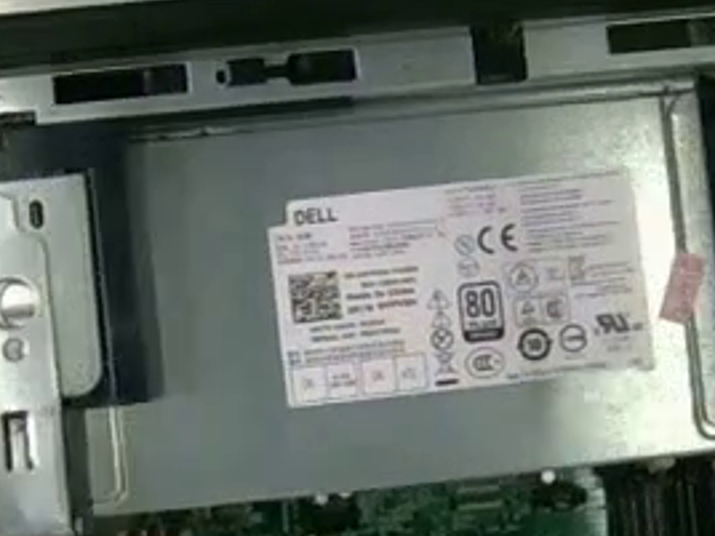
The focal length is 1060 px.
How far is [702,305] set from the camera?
0.233m

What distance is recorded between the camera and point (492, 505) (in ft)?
1.207

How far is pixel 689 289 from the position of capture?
23.2cm

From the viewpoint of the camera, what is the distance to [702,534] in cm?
37.0

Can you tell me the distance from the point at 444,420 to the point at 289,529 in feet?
0.492

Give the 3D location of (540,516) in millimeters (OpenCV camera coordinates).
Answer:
(61, 85, 370)

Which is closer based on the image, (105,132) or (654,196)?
(105,132)

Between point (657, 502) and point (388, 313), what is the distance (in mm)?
188

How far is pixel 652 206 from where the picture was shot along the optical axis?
23.2 cm

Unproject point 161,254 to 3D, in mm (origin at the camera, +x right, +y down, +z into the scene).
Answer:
(-41, -3, 215)

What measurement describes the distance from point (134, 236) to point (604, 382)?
0.335 ft

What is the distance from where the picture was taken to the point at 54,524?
197 mm

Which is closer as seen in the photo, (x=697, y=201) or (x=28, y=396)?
(x=28, y=396)

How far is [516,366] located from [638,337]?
2.7 cm

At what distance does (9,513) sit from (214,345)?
2.08 inches

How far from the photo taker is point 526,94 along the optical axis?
22.8 centimetres

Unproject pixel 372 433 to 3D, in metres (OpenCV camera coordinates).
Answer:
(0.003, 0.034, 0.221)

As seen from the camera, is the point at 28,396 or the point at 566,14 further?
the point at 566,14

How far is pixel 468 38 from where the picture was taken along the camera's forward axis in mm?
218

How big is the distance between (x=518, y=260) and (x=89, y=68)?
97 mm

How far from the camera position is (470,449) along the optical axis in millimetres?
224
